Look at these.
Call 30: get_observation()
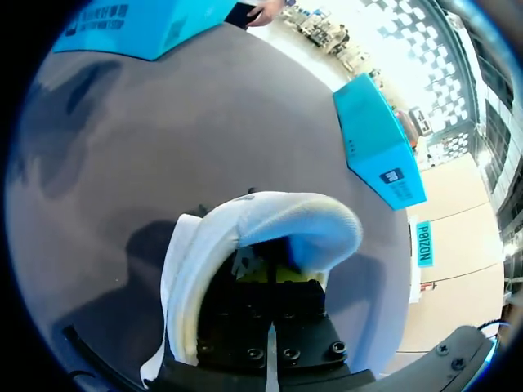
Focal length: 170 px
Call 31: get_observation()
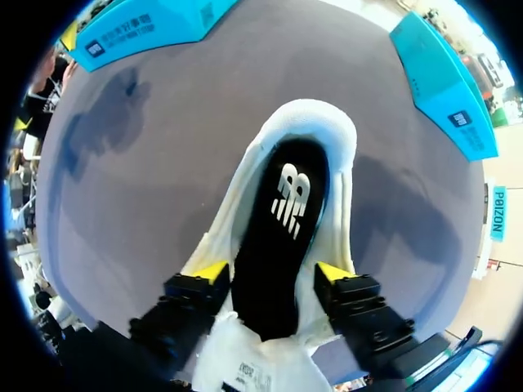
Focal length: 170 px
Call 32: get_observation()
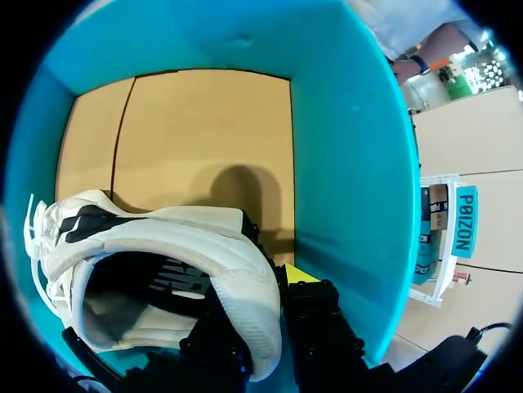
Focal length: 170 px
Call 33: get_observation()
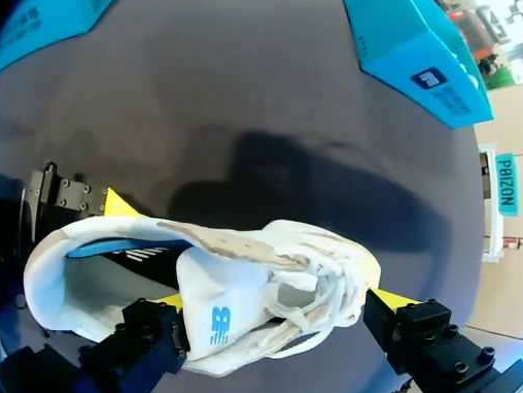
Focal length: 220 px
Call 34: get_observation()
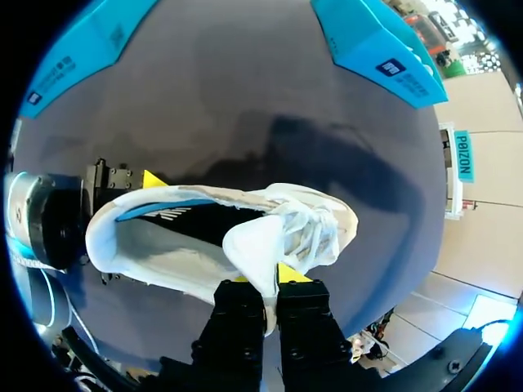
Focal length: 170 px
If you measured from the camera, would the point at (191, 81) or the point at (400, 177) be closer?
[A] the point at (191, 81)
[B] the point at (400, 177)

[A]

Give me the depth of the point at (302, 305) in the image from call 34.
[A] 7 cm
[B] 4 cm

[A]

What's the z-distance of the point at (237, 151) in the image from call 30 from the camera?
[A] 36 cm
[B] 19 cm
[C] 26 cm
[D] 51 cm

[B]

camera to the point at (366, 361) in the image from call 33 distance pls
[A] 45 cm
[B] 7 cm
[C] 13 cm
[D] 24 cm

[D]

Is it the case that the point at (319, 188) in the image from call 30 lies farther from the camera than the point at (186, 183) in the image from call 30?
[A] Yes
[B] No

[A]

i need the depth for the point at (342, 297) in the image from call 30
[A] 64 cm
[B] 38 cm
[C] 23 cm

[C]

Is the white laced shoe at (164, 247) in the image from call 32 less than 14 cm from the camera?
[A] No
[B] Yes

[B]

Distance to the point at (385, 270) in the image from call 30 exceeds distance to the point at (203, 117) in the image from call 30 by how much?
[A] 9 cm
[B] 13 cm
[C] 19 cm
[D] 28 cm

[C]

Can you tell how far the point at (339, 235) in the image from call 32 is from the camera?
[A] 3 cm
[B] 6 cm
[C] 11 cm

[C]

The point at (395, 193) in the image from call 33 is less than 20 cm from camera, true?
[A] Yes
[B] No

[B]

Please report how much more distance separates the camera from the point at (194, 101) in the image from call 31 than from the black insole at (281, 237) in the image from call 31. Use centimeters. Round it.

3 cm.

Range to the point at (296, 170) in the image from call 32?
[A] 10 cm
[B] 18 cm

[B]

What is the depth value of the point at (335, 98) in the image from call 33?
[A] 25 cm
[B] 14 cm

[A]

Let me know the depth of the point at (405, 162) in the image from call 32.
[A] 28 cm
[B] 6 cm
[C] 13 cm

[B]

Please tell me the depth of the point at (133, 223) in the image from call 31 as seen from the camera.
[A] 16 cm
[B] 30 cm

[A]

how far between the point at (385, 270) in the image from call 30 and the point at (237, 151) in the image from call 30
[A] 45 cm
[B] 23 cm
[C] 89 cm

[A]

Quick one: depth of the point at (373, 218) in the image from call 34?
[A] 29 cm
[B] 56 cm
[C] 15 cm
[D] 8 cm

[A]

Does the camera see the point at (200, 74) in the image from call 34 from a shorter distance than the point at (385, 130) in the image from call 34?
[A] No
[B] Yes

[B]

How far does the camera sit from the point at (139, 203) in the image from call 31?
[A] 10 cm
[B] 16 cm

[B]

